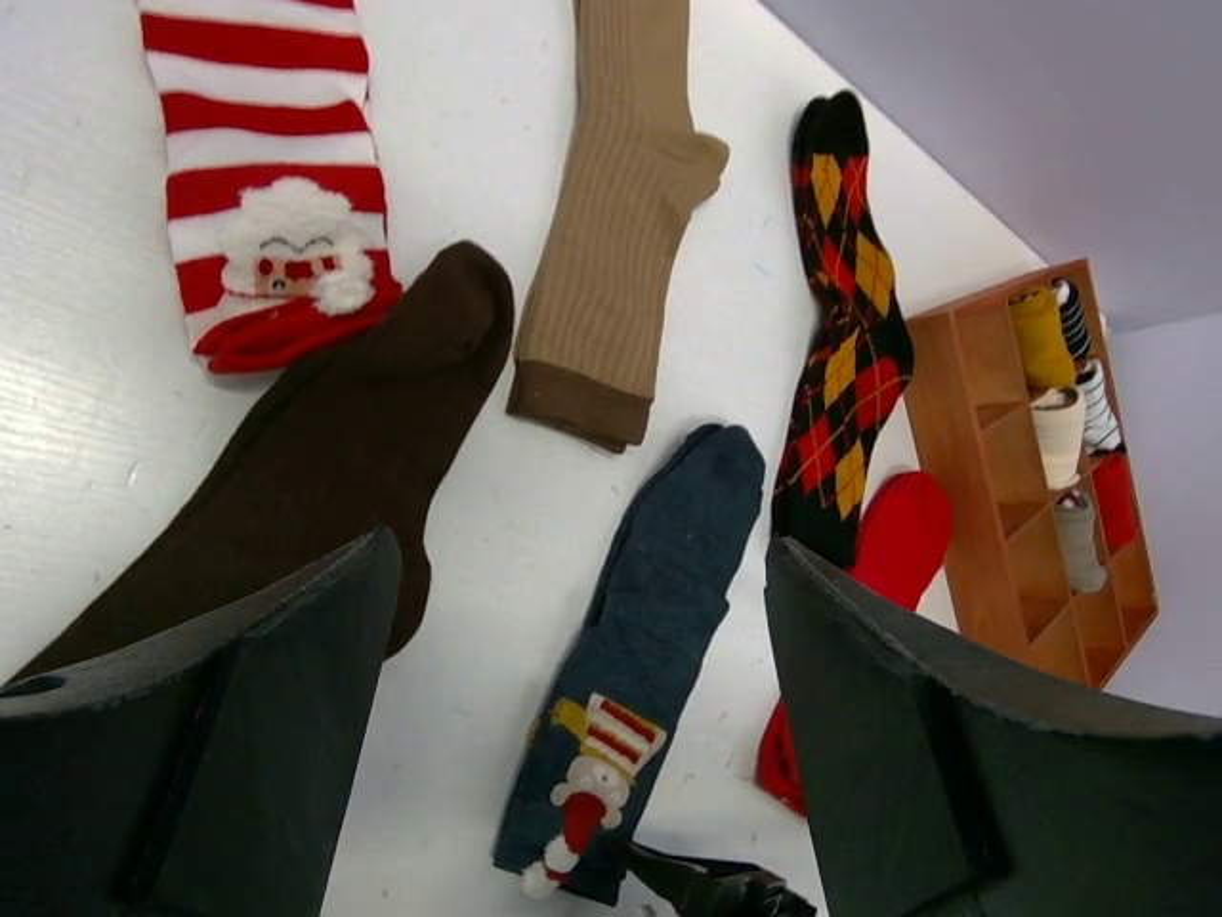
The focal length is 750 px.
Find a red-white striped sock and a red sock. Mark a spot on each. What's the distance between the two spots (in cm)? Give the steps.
Red-white striped sock: pixel (273, 186), depth ≈ 27.7 cm
Red sock: pixel (909, 520), depth ≈ 52.1 cm
Offset in the image plane ≈ 36.5 cm
Depth offset = 52.1 - 27.7 = 24.4 cm
Distance = √(offset in the image plane² + depth offset²) = √(36.5² + 24.4²) = 43.9 cm
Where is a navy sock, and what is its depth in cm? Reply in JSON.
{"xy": [608, 717], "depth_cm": 36.7}
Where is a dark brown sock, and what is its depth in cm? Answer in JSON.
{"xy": [346, 449], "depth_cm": 29.9}
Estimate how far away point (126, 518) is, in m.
0.260
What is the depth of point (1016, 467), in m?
0.592
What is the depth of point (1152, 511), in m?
0.745
